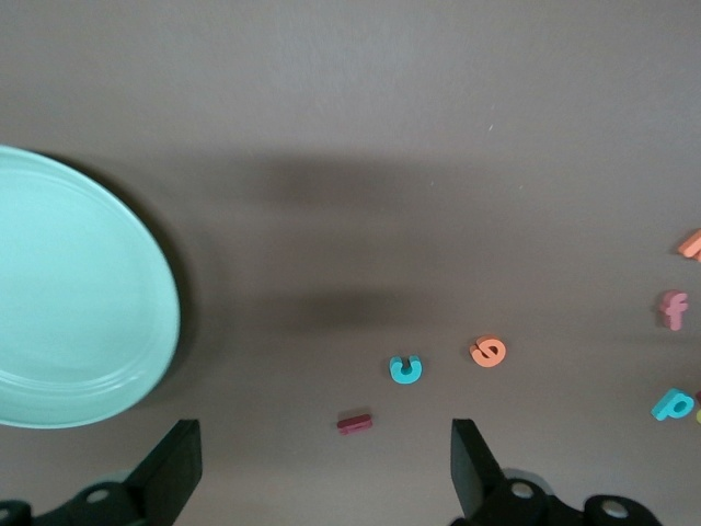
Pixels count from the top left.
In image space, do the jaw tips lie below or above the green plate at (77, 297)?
In the camera image, the jaw tips are below the green plate at (77, 297).
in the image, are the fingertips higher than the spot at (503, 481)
Yes.
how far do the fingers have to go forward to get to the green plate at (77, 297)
Something like 132 millimetres.
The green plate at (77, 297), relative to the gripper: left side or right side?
Should be left.
